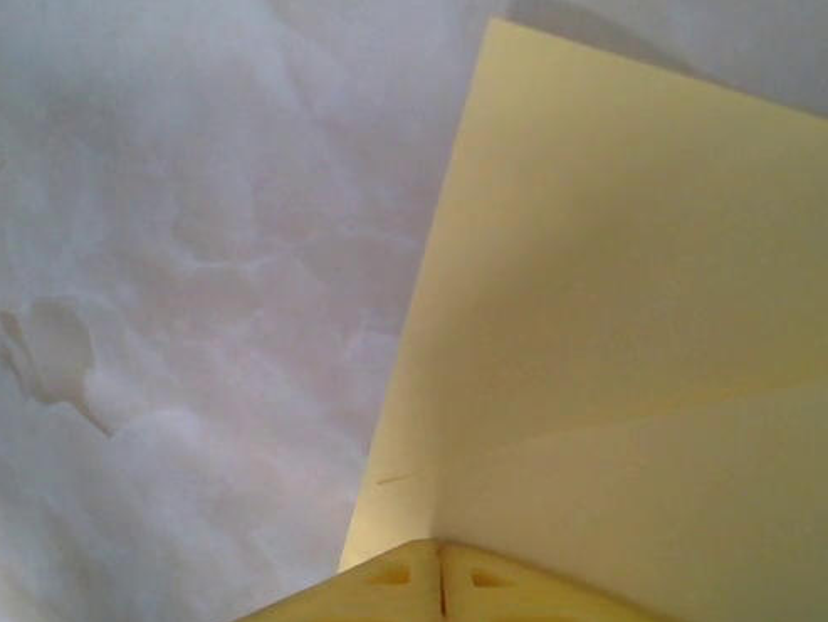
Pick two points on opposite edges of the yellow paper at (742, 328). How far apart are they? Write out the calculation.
True span ≈ 5.5 cm
Endpoints: (658, 611), (806, 116)
Span in pixels = sqrt((806 - 658)^2 + (611 - 116)^2) = 517 px
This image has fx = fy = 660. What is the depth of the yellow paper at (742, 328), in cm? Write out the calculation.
Distance from the camera = focal length * true span / span in pixels = 660 * 5.5 / 517 = 7.0 cm
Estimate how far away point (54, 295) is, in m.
0.138
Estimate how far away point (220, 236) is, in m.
0.104
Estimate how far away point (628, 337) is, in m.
0.070
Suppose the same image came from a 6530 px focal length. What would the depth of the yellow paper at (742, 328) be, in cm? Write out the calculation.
Distance from the camera = focal length * true span / span in pixels = 6530 * 5.5 / 517 = 69.5 cm
